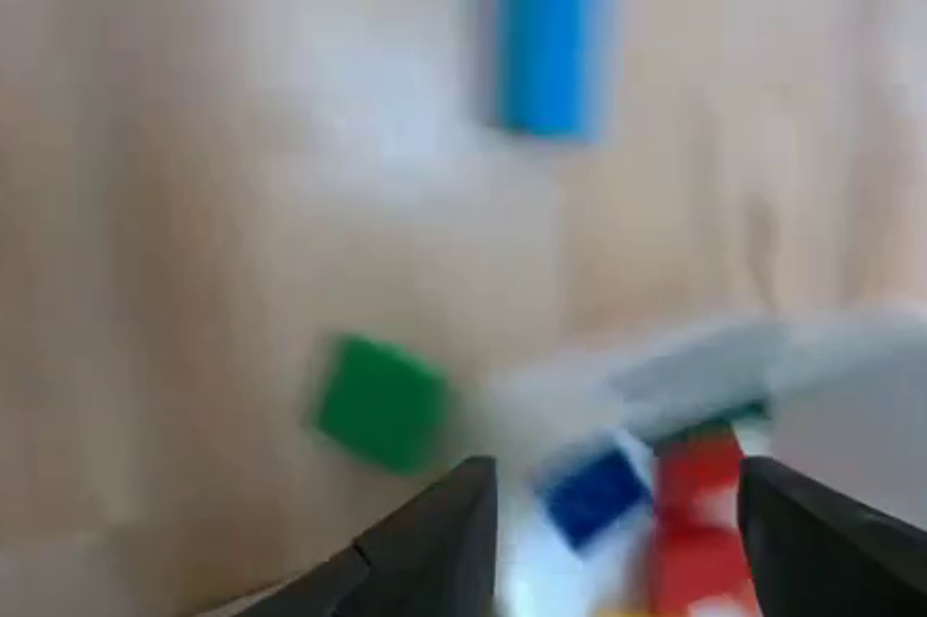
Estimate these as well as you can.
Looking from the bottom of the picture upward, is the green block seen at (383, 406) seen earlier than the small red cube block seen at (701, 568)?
no

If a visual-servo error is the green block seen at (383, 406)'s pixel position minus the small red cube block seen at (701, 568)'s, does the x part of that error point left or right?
left

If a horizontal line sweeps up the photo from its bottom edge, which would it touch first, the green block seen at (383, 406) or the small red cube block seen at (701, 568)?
the small red cube block

